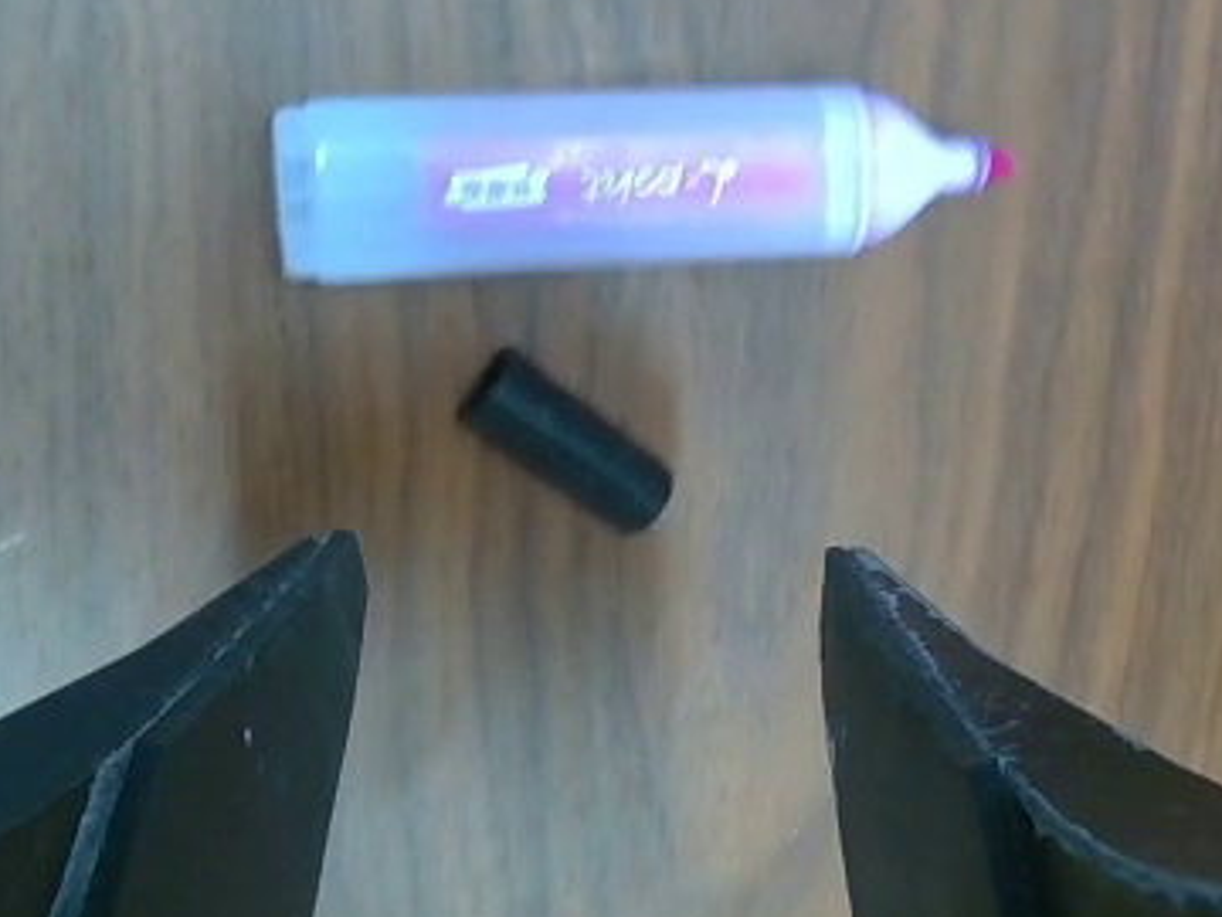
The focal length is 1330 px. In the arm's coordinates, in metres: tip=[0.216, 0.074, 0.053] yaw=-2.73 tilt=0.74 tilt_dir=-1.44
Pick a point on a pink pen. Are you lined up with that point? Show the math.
Pink pen: pixel (405, 188)
Where the gripper would land if it went straight down: (517, 507)
Gap right in the picture: about -0.017 m
Gap up in the picture: about 0.044 m
Picture right, in the arm's axes = (cos(yaw), sin(yaw)) = (cos(-2.73), sin(-2.73)) = (-0.916, -0.400)
Picture up, in the arm's axes = (-sin(yaw), cos(yaw)) = (0.400, -0.916)
Move = gap right * picture right + gap up * picture up = -0.017 * (-0.916, -0.400) + 0.044 * (0.400, -0.916) = (0.033, -0.034) m
Target = tip + move = (0.216, 0.074) + (0.033, -0.034) = (0.249, 0.040) m
Length of the move = sqrt(0.033^2 + (-0.034)^2) = 0.047 m
Lined up (within 0.02 m)? 0.047 >= 0.02, so no
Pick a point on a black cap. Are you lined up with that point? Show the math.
Black cap: pixel (517, 409)
Where the gripper would land if it went straight down: (517, 507)
Gap right in the picture: about -0.001 m
Gap up in the picture: about 0.015 m
Picture right, in the arm's axes = (cos(yaw), sin(yaw)) = (cos(-2.73), sin(-2.73)) = (-0.916, -0.400)
Picture up, in the arm's axes = (-sin(yaw), cos(yaw)) = (0.400, -0.916)
Move = gap right * picture right + gap up * picture up = -0.001 * (-0.916, -0.400) + 0.015 * (0.400, -0.916) = (0.007, -0.013) m
Target = tip + move = (0.216, 0.074) + (0.007, -0.013) = (0.223, 0.061) m
Length of the move = sqrt(0.007^2 + (-0.013)^2) = 0.015 m
Lined up (within 0.02 m)? 0.015 < 0.02, so yes
